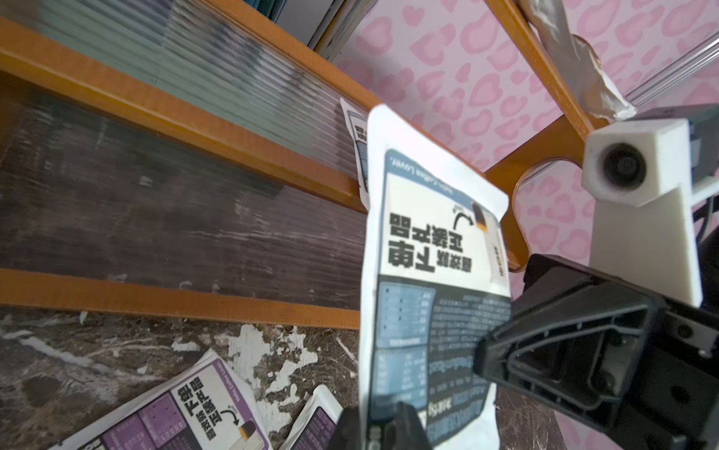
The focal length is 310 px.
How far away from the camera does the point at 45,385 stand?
0.201 m

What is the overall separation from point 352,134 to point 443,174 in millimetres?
157

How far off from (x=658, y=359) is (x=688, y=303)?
28 millimetres

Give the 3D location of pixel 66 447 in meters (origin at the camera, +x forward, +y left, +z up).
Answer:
(0.190, 0.175, -0.126)

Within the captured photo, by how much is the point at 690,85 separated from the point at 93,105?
98.6cm

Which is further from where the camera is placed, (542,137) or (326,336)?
(542,137)

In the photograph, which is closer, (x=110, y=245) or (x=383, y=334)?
(x=383, y=334)

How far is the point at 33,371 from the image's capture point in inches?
7.94

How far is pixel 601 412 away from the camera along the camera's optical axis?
133 mm

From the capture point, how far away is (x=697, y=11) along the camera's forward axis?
0.568 meters

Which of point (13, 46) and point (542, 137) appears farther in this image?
point (542, 137)

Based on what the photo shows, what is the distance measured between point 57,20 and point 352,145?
6.77 inches

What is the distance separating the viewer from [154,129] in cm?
16.1

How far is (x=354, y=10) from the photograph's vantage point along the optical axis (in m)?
0.339

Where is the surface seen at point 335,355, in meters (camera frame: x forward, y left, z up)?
(0.337, 0.026, -0.135)

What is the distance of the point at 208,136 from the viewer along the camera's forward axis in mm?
170

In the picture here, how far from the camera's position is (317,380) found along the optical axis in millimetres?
311

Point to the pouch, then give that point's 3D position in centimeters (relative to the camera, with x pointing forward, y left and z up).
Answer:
(425, 257), at (10.6, -2.3, -1.1)
